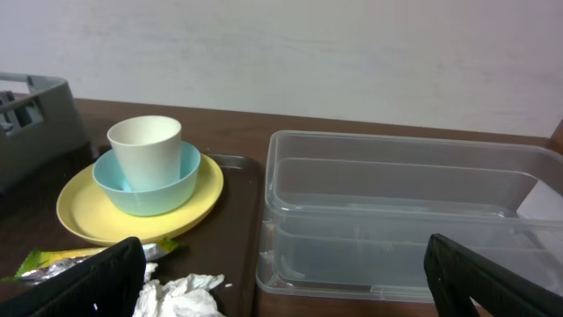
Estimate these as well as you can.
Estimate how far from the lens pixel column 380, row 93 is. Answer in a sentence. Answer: The distance between the camera and pixel column 380, row 93 comes out to 22.2 inches.
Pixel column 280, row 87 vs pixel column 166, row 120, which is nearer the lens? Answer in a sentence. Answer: Of pixel column 166, row 120 and pixel column 280, row 87, the one nearer the lens is pixel column 166, row 120.
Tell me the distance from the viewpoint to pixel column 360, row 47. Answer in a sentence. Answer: The camera is separated from pixel column 360, row 47 by 20.5 inches.
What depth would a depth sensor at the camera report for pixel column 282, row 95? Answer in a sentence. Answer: Relative to the camera, pixel column 282, row 95 sits at a depth of 22.9 inches.
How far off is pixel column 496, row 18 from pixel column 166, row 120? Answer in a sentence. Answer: Pixel column 166, row 120 and pixel column 496, row 18 are 21.9 inches apart.
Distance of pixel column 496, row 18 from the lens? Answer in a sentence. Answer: Pixel column 496, row 18 appears at a camera distance of 18.9 inches.
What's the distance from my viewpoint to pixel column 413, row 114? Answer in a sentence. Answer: Along the camera's viewing axis, pixel column 413, row 114 is 22.8 inches out.
